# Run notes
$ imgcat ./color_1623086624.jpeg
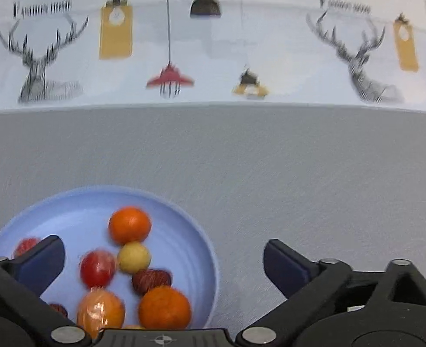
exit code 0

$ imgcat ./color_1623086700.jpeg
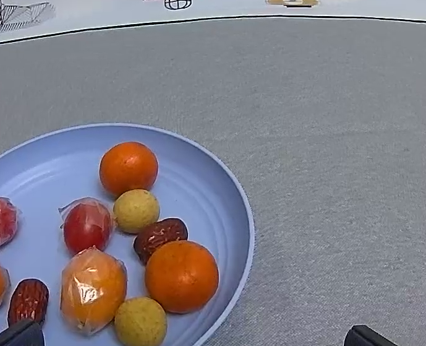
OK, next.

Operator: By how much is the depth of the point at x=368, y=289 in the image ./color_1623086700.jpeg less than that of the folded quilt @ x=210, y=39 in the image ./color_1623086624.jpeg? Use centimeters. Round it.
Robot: 31 centimetres
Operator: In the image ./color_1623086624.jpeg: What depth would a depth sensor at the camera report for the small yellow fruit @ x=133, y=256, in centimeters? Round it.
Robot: 25 centimetres
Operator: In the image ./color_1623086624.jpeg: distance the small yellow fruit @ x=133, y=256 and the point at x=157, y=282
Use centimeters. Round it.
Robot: 3 centimetres
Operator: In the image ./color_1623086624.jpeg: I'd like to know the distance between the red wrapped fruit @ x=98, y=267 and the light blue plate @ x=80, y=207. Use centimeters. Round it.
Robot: 9 centimetres
